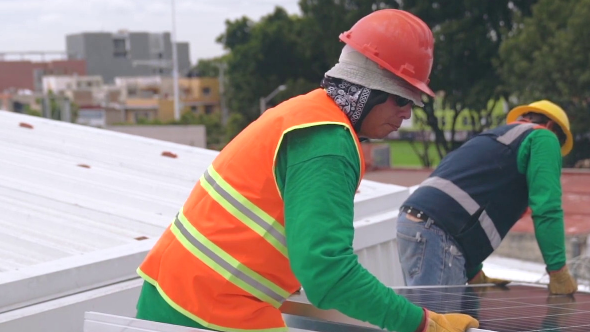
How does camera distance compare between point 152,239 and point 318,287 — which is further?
point 152,239

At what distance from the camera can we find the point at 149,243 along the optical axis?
218 inches

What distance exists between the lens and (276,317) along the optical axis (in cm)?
302

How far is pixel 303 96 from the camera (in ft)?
9.53

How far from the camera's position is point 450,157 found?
5337 millimetres

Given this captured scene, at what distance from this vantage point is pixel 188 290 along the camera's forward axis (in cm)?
292

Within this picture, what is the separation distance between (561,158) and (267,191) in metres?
2.74

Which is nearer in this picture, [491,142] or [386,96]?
[386,96]

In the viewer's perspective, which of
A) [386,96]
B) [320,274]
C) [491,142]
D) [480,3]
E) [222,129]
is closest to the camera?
[320,274]

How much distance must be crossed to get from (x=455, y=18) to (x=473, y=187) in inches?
1243

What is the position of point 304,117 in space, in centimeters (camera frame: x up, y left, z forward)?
(16, -3, 279)

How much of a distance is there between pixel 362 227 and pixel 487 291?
221 centimetres

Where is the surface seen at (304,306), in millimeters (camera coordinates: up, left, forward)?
(-595, -41, 3511)

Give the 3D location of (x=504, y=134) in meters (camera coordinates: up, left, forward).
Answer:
(0.19, -1.30, 5.17)

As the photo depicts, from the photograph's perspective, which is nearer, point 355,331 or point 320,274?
point 320,274

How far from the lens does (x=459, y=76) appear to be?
35.7 metres

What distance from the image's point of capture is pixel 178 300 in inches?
116

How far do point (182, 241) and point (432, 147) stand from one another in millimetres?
64745

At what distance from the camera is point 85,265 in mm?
4849

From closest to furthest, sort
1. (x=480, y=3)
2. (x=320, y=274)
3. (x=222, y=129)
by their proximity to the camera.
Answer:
(x=320, y=274) < (x=480, y=3) < (x=222, y=129)

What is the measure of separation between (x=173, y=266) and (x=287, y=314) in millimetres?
692

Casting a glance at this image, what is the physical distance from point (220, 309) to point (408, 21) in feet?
4.17

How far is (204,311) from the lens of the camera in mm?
2912
